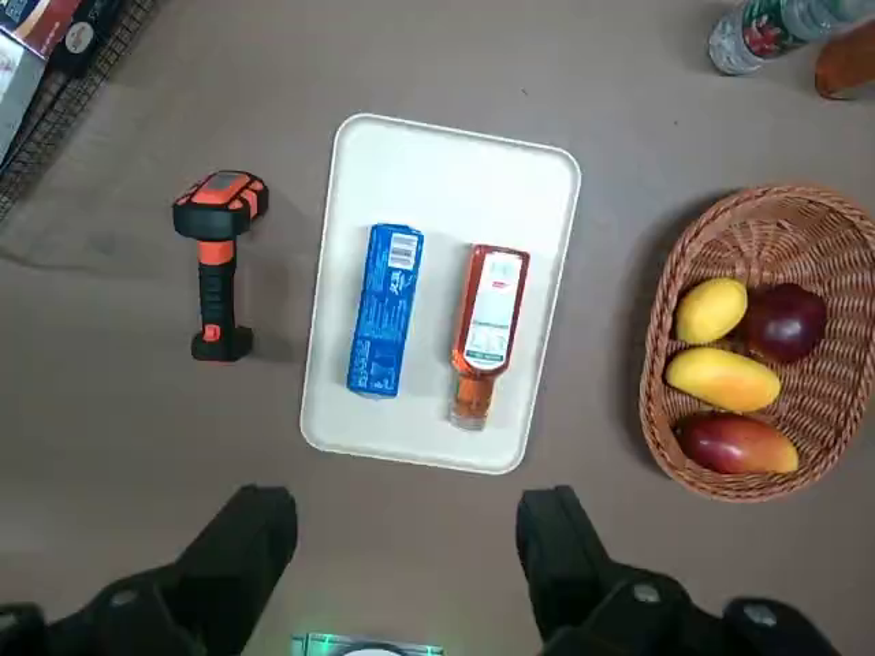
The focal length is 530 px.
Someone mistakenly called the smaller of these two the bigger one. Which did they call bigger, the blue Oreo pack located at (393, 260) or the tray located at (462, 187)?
the blue Oreo pack
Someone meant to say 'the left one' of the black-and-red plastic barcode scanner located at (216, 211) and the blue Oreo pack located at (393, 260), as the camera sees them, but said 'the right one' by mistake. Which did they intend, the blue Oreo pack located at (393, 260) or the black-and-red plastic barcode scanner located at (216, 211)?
the black-and-red plastic barcode scanner
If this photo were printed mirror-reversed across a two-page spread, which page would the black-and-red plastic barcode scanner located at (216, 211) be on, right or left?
right
